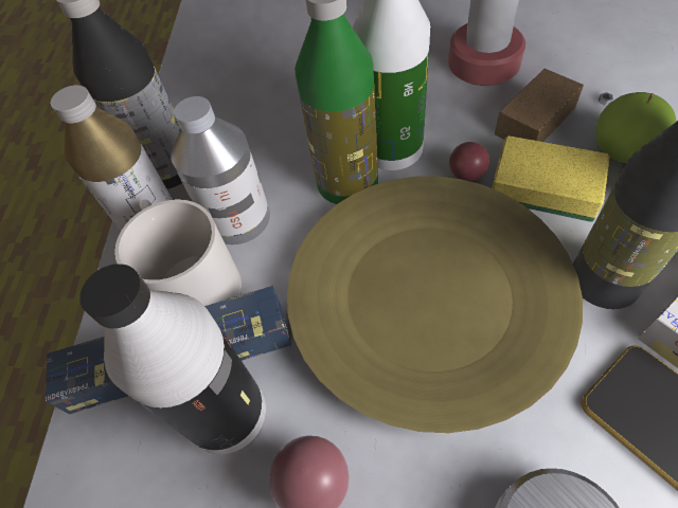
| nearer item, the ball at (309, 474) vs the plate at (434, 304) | the ball |
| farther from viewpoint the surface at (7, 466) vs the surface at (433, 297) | the surface at (7, 466) |
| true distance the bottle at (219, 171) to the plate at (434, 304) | 8.6 inches |
